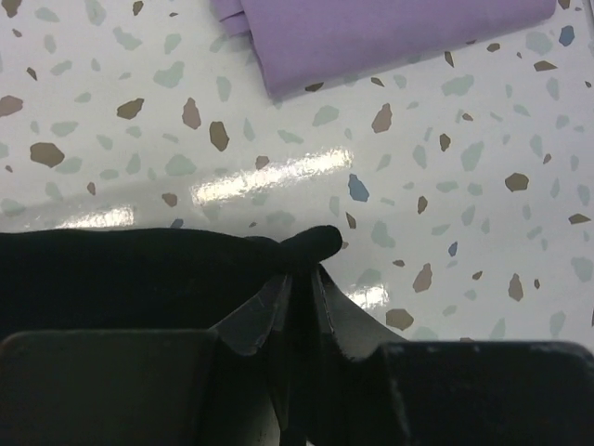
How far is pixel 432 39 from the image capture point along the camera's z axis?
0.242 m

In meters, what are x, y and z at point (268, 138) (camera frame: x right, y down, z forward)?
(-0.025, -0.062, 0.252)

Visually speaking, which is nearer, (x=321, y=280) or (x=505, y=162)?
(x=321, y=280)

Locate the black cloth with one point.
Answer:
(316,243)

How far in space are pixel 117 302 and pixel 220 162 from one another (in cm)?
11.3

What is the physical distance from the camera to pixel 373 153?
260 mm

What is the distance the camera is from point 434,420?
0.036 metres

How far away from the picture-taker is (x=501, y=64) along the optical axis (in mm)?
269

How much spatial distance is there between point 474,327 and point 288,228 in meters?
0.159

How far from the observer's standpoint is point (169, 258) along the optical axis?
0.234m

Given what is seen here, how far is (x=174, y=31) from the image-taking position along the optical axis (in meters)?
0.243

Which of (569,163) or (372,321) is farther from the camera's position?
(569,163)

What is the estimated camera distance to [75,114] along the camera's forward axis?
9.38 inches

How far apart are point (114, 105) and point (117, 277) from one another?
11.4cm

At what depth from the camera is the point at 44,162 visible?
23.7cm

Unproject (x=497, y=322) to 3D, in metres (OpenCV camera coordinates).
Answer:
(0.146, 0.071, 0.274)

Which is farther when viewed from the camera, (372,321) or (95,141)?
(95,141)

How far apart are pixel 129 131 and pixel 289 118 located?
0.107 meters
